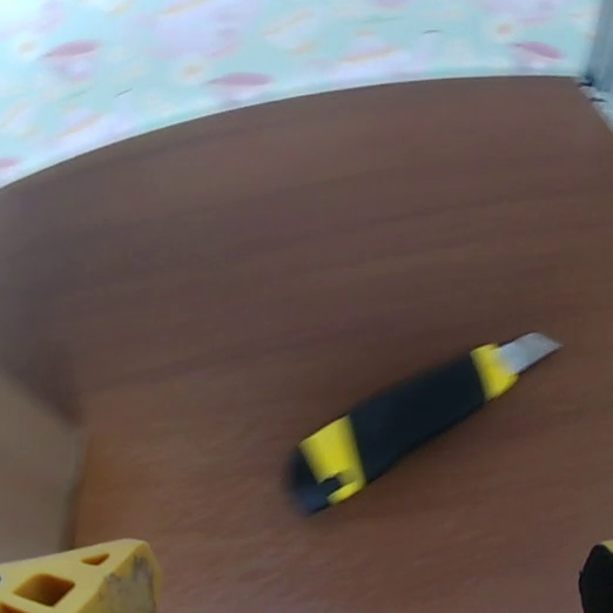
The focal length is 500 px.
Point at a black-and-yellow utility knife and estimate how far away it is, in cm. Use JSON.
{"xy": [419, 420], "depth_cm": 26.4}
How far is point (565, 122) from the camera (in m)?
0.407
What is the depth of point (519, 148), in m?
0.388
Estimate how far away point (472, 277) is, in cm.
32.6
